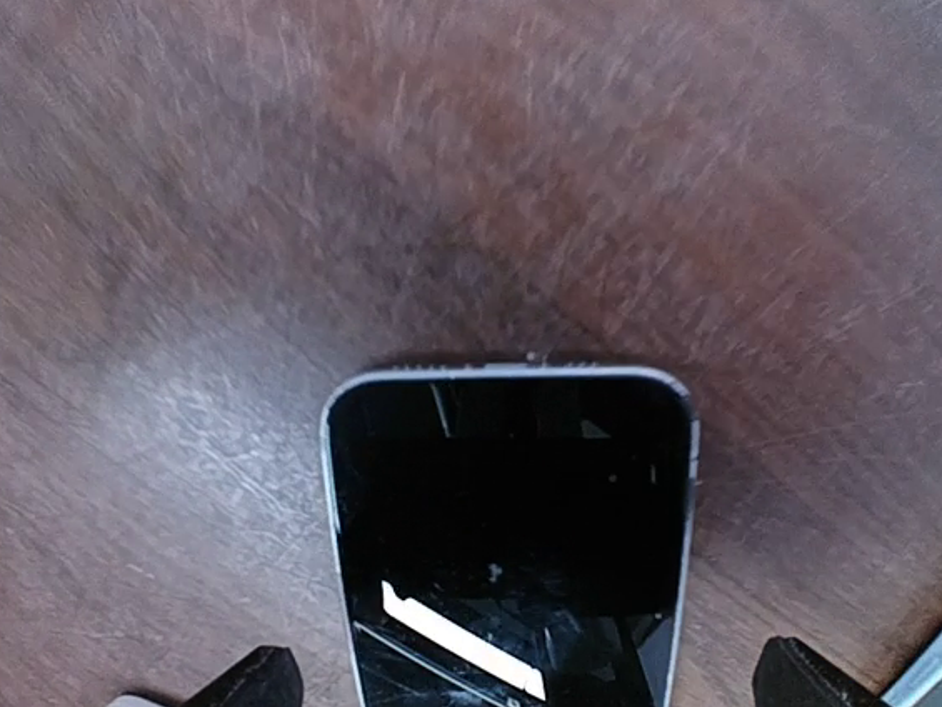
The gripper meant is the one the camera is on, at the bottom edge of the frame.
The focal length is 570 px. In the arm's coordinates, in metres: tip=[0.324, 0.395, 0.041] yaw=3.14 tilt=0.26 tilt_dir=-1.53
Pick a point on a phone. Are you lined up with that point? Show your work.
Phone: pixel (511, 502)
Going straight down, the gripper lands at: (526, 631)
Gap right in the image ≈ -0.002 m
Gap up in the image ≈ 0.029 m
Image right, in the arm's axes = (cos(yaw), sin(yaw)) = (cos(3.14), sin(3.14)) = (-1.000, 0.002)
Image up, in the arm's axes = (-sin(yaw), cos(yaw)) = (-0.002, -1.000)
Move = gap right × image right + gap up × image up = -0.002 × (-1.000, 0.002) + 0.029 × (-0.002, -1.000) = (0.002, -0.029) m
Target = tip + move = (0.324, 0.395) + (0.002, -0.029) = (0.326, 0.366) m
Distance to move = √(0.002² + (-0.029)²) = 0.029 m
Lined up (within 0.02 m)? 0.029 ≥ 0.02, so no
